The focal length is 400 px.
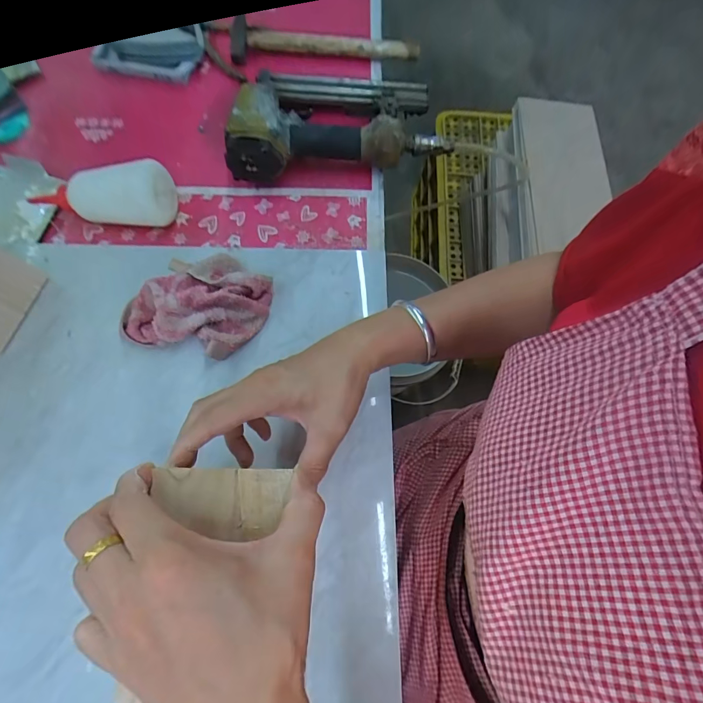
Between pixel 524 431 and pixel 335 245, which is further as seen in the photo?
pixel 335 245

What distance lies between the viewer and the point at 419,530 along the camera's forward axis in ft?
1.22

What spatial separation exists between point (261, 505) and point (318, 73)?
20.36 inches

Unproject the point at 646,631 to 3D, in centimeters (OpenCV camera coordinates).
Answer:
(11.2, 10.6, 15.3)

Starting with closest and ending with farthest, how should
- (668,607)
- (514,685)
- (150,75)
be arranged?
(668,607), (514,685), (150,75)

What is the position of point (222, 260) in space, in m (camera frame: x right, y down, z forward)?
(-0.133, -0.095, 0.416)

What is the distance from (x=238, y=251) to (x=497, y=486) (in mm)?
350

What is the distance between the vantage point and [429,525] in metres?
0.37

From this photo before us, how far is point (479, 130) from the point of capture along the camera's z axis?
1023mm

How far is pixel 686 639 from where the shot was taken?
14.4cm

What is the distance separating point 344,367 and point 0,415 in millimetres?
332

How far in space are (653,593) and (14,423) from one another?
1.576 feet

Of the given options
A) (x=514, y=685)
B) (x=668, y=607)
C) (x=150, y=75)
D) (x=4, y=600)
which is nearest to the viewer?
(x=668, y=607)

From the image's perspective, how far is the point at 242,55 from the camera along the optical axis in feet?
1.79

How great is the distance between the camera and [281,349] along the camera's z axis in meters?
0.40

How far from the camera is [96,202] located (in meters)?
0.42

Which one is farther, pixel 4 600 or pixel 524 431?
pixel 4 600

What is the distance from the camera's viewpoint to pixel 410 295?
2.901 ft

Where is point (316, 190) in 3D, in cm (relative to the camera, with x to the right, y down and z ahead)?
(-4.2, -19.1, 47.5)

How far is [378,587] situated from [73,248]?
458 millimetres

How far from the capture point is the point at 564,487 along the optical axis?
183mm

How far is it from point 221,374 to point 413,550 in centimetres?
24.4

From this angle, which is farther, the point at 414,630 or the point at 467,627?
the point at 414,630
